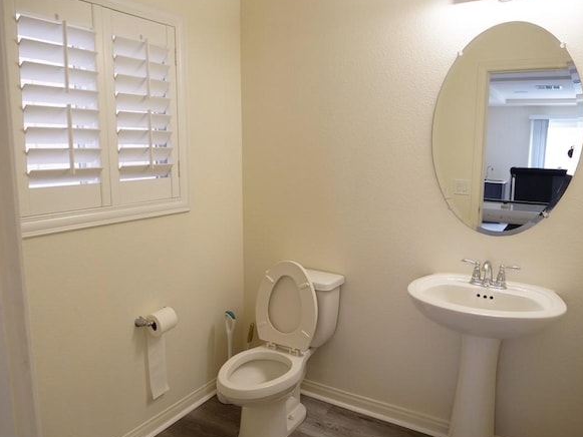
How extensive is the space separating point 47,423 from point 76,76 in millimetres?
1433

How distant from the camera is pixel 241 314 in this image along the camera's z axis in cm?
302

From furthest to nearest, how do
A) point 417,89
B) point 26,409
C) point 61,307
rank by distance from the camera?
point 417,89 > point 61,307 > point 26,409

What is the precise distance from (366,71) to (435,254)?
100cm

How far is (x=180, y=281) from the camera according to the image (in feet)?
8.24

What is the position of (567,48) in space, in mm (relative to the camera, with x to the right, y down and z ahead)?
(1154, -711, 1975)

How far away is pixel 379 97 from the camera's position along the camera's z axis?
7.88ft

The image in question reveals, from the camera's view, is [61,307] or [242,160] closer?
[61,307]

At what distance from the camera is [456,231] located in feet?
7.48

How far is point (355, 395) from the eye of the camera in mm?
2666

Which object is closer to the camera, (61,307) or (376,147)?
(61,307)

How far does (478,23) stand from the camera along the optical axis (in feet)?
6.98

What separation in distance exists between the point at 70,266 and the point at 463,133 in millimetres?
1870

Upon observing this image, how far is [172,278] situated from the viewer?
2.46 meters

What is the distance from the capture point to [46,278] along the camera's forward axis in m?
1.87

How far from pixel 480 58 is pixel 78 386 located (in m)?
2.33

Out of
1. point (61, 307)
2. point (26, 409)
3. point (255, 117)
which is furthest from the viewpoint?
point (255, 117)

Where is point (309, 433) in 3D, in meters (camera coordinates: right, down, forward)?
(0.10, 1.14, 2.44)

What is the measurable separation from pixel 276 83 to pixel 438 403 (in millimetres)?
1962

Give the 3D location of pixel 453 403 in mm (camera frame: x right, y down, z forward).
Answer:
(815, 935, 2346)

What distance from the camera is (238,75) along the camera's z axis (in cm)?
282

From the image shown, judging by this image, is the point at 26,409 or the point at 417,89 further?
the point at 417,89

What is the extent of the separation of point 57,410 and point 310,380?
1.43 m
